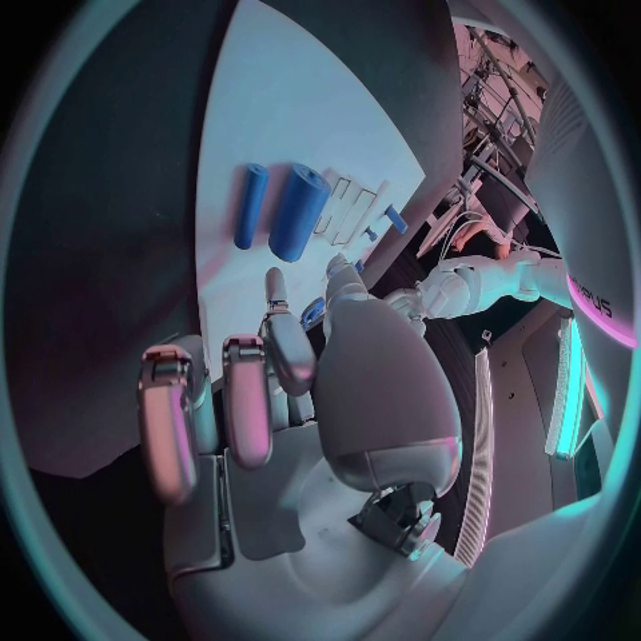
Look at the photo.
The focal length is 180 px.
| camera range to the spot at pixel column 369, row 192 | 6.8 in |
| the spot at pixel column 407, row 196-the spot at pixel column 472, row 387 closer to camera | the spot at pixel column 407, row 196 |
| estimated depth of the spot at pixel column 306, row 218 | 4.9 in |
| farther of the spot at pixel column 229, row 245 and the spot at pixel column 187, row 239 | the spot at pixel column 229, row 245 |
